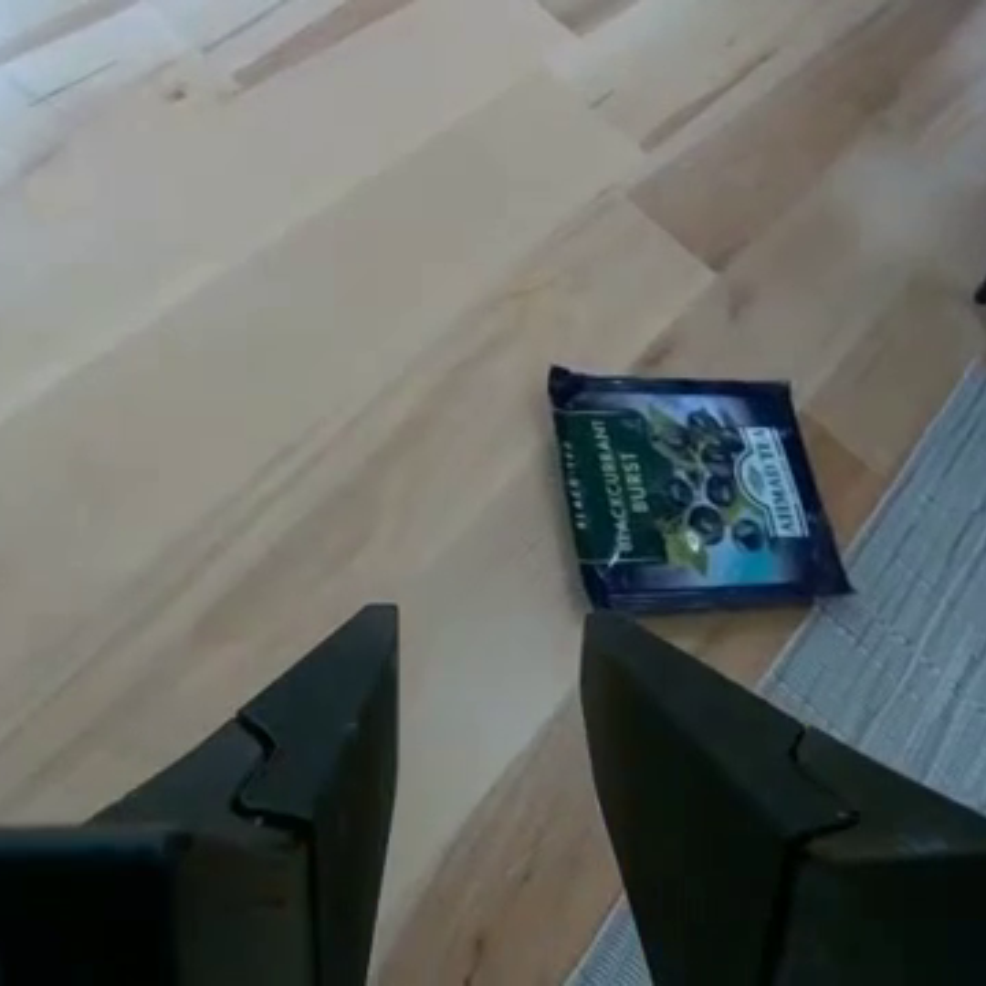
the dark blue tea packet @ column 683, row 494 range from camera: 8.9 inches
